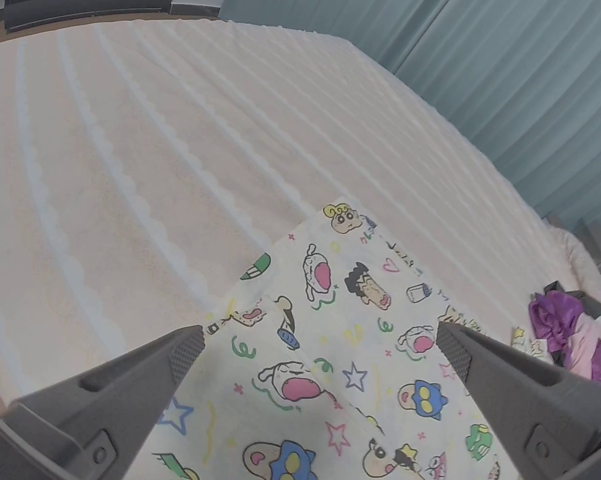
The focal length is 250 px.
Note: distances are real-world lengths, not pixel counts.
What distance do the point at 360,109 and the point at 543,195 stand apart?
1.445 metres

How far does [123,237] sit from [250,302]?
0.393 ft

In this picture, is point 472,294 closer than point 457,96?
Yes

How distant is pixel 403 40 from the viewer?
3.449 feet

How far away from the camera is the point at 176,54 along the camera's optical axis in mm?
351

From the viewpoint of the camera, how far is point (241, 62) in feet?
1.391

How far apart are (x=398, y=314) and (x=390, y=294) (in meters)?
0.025

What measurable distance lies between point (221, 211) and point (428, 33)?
1503 mm

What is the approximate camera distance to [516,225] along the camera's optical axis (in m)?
0.641

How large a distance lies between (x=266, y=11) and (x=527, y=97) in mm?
1783

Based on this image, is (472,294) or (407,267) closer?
(407,267)

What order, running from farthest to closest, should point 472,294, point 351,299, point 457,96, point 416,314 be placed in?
point 457,96, point 472,294, point 416,314, point 351,299

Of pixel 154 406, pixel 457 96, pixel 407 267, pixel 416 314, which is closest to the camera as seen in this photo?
pixel 154 406

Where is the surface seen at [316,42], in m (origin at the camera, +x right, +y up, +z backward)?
(0.050, 0.740, -0.757)

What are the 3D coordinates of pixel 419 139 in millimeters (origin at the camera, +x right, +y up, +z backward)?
(331, 274, -606)

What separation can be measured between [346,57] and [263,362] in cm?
101.2

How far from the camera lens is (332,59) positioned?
699mm

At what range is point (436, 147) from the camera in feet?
2.093

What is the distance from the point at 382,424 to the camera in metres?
0.191

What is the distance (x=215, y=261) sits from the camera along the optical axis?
215 millimetres

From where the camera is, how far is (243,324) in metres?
0.190

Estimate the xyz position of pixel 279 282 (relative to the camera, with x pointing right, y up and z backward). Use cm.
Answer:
(-2.0, -3.8, -22.7)

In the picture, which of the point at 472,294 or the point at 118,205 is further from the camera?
the point at 472,294
